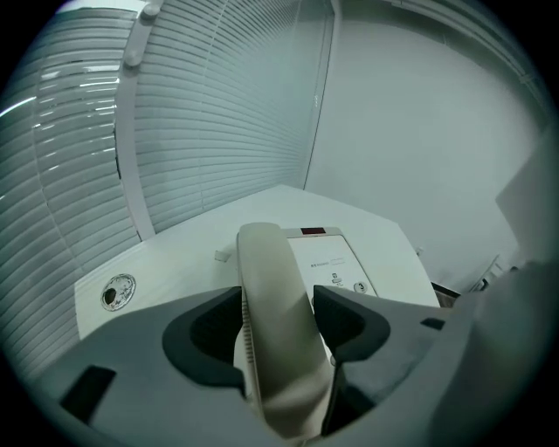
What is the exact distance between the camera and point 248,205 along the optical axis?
1.362ft

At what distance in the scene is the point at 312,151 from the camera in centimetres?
100.8

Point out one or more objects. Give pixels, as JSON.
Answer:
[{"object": "grommet", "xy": [118, 291]}]

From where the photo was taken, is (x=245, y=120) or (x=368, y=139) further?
(x=368, y=139)

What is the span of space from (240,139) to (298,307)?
474mm

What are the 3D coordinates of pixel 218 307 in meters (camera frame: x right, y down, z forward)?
(-0.034, 0.047, 0.061)

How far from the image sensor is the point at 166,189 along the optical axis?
247 mm

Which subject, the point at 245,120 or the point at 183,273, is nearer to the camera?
the point at 183,273

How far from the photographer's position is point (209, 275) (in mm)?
181

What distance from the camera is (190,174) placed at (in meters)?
0.29

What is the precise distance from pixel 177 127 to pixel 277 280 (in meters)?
0.36

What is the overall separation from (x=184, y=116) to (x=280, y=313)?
39.3cm

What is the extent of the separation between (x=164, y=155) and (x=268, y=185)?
1.553 feet

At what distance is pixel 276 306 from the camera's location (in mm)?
80

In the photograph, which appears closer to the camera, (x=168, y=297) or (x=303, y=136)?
(x=168, y=297)

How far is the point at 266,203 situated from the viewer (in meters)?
0.45

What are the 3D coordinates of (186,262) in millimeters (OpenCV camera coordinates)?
(-158, 68, 191)

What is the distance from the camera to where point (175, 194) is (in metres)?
0.27
